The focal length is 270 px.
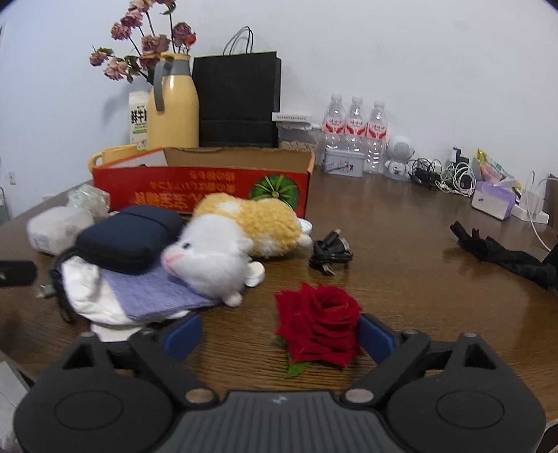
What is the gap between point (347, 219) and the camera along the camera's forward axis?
0.381m

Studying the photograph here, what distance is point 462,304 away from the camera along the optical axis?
204 mm

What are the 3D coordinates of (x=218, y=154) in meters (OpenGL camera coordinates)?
(-0.124, 0.150, -0.538)

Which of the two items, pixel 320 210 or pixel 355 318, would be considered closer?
pixel 355 318

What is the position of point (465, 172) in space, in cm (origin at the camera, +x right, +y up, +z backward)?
(55.0, 17.3, -65.8)

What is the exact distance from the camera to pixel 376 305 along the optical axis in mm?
204

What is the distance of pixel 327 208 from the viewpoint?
0.423 metres

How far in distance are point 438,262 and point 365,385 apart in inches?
10.74

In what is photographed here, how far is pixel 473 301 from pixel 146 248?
11.59 inches

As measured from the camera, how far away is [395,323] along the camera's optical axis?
18.3 cm

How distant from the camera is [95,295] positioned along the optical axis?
14.9cm

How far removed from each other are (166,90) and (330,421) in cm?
69.3

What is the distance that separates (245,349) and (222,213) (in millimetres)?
113

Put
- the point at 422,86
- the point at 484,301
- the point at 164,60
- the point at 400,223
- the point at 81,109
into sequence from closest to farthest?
the point at 484,301
the point at 400,223
the point at 164,60
the point at 422,86
the point at 81,109

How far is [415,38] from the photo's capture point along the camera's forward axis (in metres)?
0.621

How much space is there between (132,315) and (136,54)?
3.336 ft

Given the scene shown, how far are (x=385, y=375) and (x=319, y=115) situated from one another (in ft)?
2.674

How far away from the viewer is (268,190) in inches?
12.60

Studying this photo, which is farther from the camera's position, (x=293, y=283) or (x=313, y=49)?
(x=313, y=49)

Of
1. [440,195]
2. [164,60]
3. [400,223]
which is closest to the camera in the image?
[400,223]

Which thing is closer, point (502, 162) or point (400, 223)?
point (400, 223)

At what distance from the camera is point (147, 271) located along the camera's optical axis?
0.636 ft

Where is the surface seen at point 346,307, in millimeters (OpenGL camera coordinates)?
(39, -46, -149)
